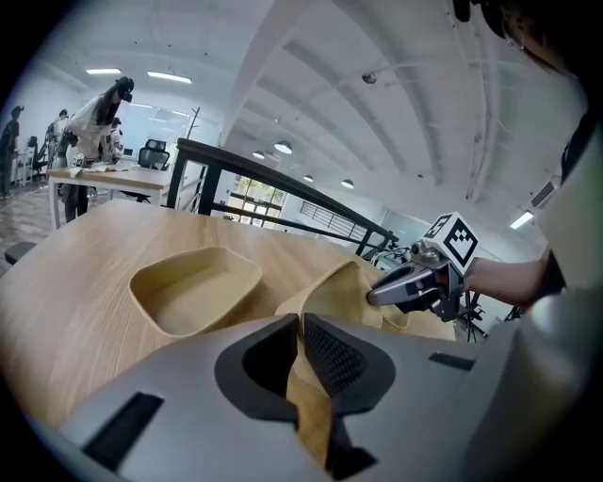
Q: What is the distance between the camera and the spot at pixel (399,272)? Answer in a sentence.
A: It's about 0.7 feet away.
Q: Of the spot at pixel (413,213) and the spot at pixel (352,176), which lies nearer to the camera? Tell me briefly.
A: Closer: the spot at pixel (413,213)
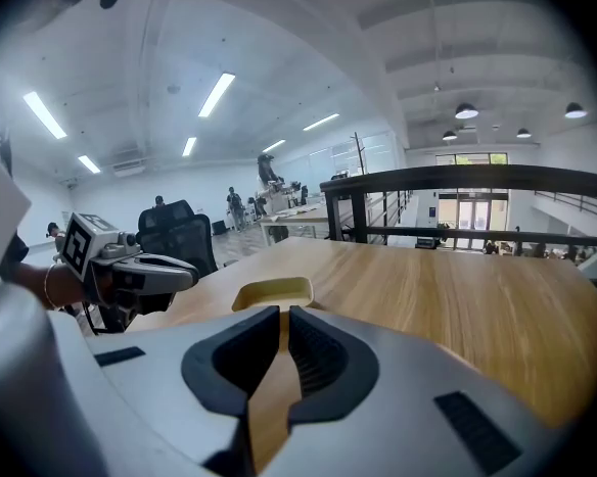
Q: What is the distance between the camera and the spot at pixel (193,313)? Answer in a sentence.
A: It's about 1.1 feet away.
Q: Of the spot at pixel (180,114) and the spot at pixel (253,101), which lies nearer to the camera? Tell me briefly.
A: Closer: the spot at pixel (180,114)
